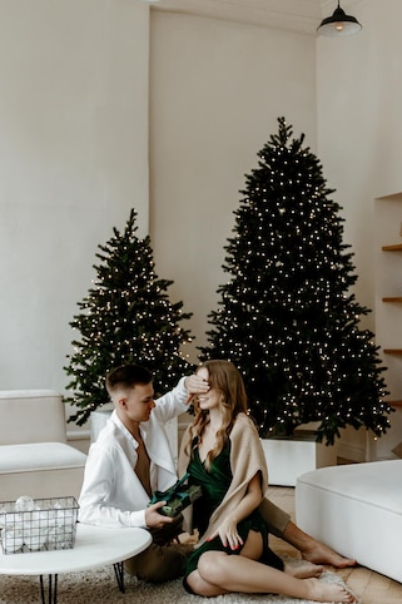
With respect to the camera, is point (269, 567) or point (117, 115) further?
point (117, 115)

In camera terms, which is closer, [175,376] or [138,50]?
[175,376]

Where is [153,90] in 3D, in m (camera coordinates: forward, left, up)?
(6.87, 0.42, 1.85)

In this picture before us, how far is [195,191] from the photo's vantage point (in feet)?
22.9

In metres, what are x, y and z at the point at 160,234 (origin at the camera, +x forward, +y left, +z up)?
(6.85, 0.35, 0.59)

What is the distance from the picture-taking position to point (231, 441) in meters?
3.43

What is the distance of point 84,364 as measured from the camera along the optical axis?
5.65 m

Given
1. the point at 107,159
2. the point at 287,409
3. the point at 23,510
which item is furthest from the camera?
the point at 107,159

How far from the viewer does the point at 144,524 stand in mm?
3089

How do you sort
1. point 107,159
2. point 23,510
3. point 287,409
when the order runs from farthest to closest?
point 107,159 > point 287,409 > point 23,510

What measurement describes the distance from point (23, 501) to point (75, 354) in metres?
2.75

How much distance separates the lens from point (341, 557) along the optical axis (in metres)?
3.77

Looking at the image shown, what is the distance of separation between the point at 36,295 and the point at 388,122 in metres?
3.24

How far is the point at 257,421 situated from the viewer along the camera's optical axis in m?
5.59

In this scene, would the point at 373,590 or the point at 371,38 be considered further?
the point at 371,38

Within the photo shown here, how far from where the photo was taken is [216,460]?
3454mm

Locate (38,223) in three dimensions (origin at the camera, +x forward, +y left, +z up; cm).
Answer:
(635, 131, 63)

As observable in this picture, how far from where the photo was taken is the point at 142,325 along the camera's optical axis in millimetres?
5696

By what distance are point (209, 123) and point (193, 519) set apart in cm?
435

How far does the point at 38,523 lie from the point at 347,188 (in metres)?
4.93

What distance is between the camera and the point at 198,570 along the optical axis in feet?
10.6

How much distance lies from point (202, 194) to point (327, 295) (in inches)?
71.9

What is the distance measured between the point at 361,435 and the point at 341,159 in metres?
2.48
